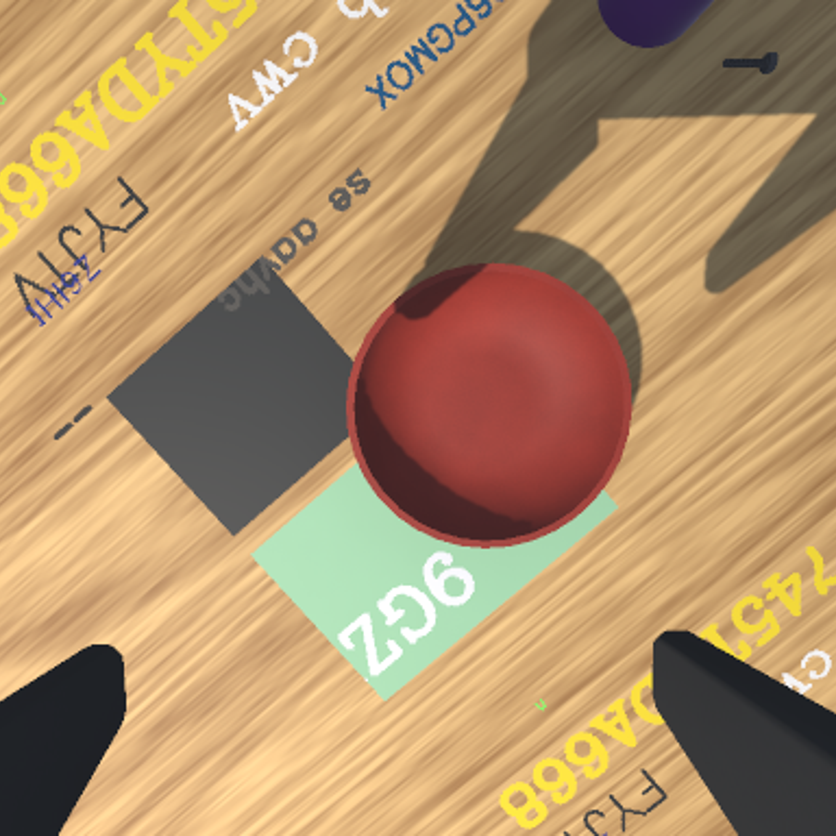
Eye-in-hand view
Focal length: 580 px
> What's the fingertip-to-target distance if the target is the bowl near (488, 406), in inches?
6.1 in
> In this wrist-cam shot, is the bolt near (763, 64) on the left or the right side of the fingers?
right
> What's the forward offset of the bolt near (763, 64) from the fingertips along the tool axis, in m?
0.143 m
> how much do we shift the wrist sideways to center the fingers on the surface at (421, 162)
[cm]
1.5 cm to the right
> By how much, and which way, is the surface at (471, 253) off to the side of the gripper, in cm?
3.7 cm to the right
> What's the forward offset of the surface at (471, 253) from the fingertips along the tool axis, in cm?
14.7 cm
